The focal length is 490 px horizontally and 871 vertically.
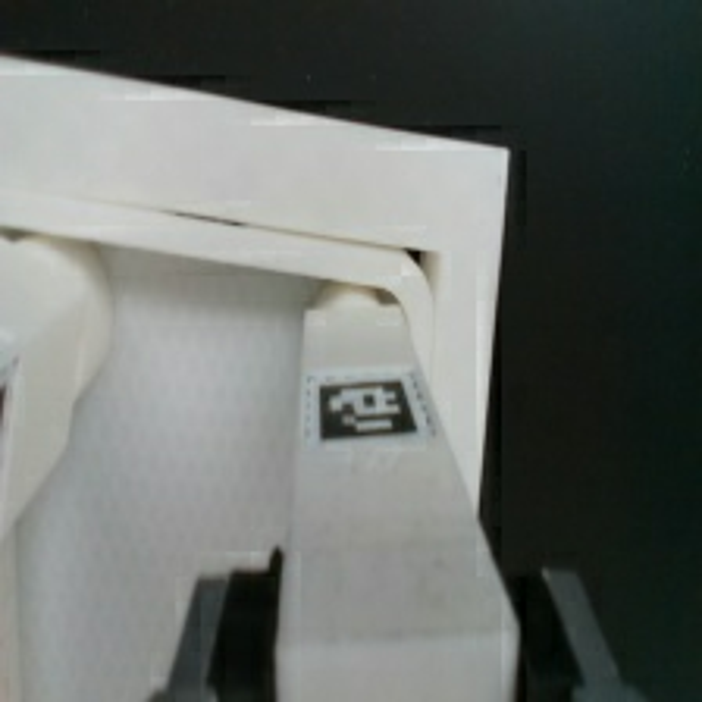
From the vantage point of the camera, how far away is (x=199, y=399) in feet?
0.620

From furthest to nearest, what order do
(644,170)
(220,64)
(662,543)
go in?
(662,543) → (644,170) → (220,64)

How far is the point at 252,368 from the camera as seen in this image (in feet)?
0.621

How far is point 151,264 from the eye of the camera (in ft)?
0.592

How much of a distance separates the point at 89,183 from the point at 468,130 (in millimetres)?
130

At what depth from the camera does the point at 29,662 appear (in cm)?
19.6

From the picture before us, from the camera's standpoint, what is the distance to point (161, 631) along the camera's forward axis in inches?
7.87

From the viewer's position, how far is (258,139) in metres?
0.153

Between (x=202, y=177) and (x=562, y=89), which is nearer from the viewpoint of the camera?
(x=202, y=177)

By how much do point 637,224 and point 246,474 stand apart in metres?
0.166

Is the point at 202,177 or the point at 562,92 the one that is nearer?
the point at 202,177

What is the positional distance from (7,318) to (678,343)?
0.777ft

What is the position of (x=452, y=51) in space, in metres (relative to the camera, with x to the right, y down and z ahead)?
(0.036, -0.061, 0.183)

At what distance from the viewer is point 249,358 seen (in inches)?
7.42

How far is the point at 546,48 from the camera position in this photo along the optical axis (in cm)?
18.6

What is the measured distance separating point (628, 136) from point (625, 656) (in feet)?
0.428

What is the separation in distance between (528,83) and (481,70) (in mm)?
19

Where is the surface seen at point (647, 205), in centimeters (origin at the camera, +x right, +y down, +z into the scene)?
(11.6, -3.1, 19.8)

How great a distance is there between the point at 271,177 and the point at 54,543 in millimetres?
121

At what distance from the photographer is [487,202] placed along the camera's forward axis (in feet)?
0.535

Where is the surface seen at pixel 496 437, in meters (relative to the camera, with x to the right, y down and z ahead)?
(0.058, 0.021, 0.205)

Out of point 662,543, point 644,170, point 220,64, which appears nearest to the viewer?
point 220,64
